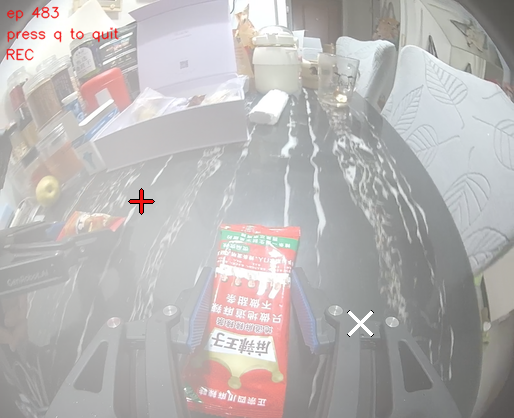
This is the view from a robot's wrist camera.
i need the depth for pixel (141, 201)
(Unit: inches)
7.5 in
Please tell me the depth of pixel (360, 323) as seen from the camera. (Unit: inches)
2.7 in
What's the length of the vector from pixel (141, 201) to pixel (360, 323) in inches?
8.5 in
